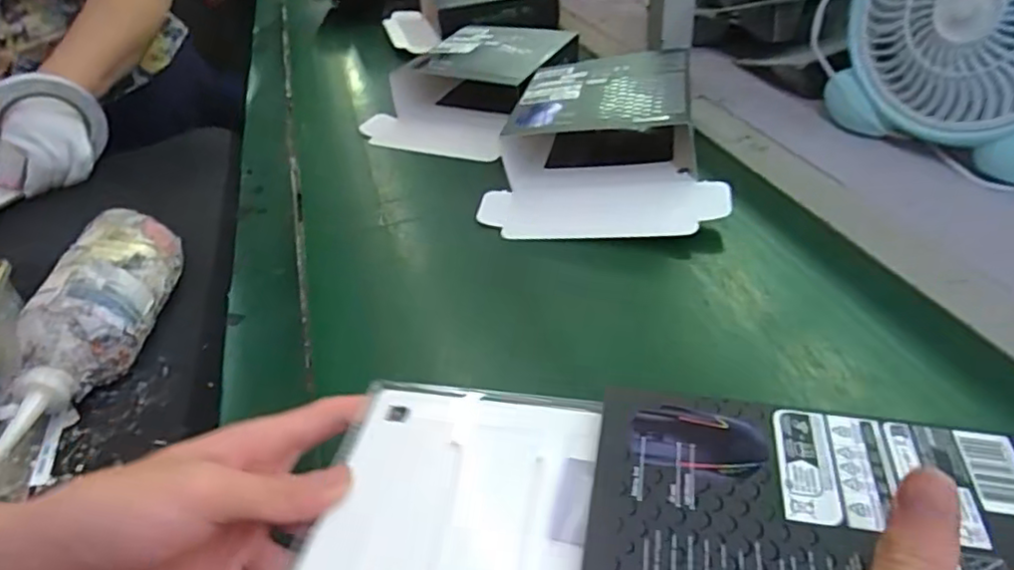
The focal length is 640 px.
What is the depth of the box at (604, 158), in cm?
57.9
